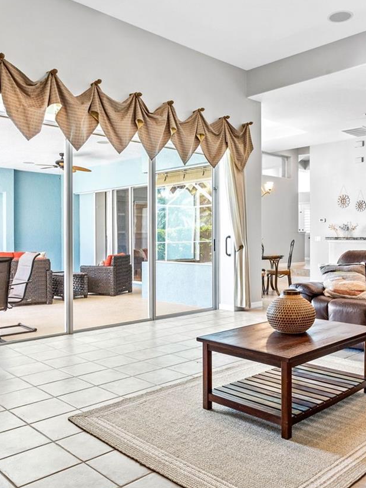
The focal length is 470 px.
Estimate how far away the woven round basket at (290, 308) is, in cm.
301.8
